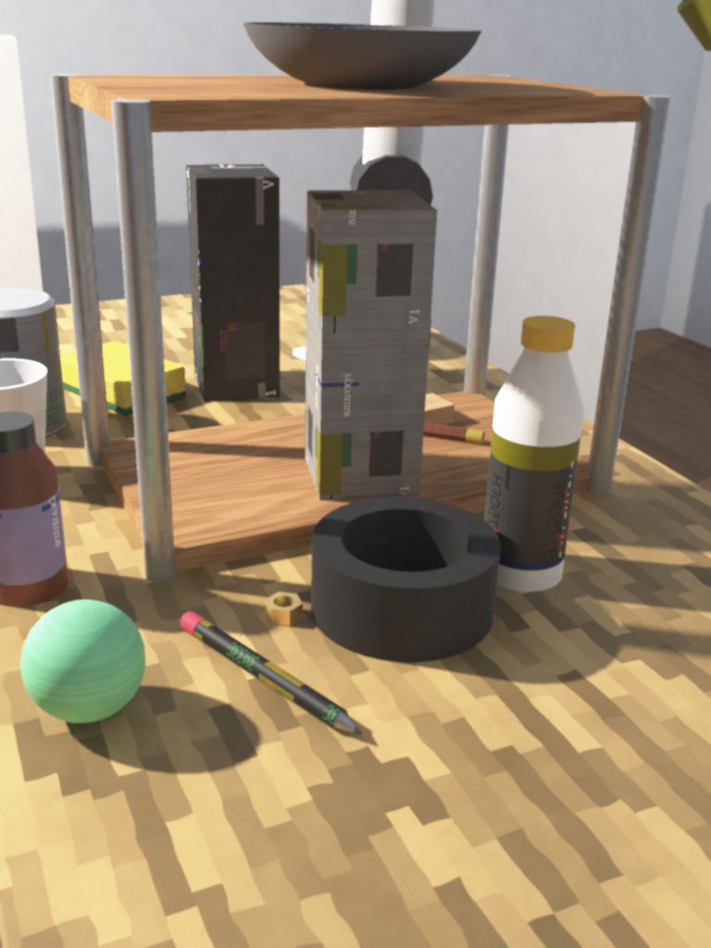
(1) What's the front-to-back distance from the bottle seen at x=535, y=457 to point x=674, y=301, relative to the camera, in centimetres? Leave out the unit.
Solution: 364.4
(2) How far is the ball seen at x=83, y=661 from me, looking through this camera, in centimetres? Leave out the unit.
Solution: 47.1
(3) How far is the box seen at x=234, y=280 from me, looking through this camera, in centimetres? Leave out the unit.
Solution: 86.7
